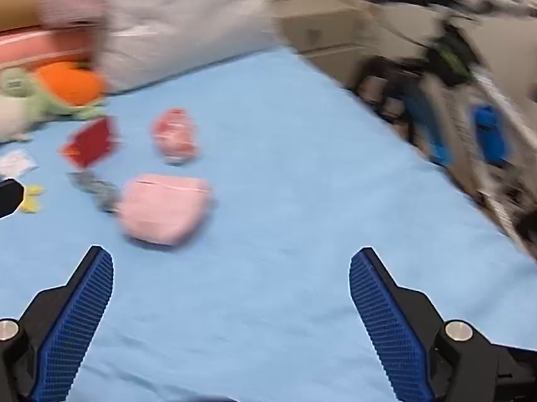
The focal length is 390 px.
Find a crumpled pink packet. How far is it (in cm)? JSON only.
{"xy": [176, 133], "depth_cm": 66.9}
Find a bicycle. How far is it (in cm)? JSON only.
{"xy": [490, 120], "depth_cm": 78.6}
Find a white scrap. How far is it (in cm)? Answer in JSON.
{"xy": [12, 164], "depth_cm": 69.4}
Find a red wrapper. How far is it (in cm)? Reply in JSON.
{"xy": [92, 142], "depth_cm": 67.1}
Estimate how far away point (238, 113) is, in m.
0.81
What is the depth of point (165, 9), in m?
0.84
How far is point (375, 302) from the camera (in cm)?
9.7
